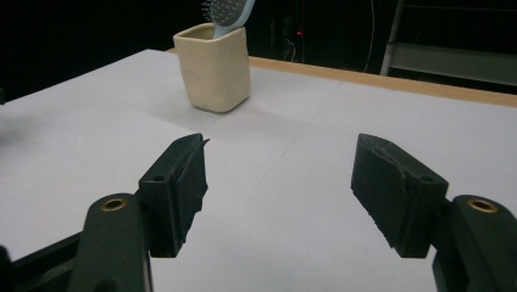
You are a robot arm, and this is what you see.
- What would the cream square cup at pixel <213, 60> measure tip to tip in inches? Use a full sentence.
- The object referred to as the cream square cup at pixel <213, 60> is roughly 5.4 in long.
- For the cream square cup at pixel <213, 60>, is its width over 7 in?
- No.
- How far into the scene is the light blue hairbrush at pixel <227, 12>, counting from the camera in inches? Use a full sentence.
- The range from the camera to the light blue hairbrush at pixel <227, 12> is 14.2 in.
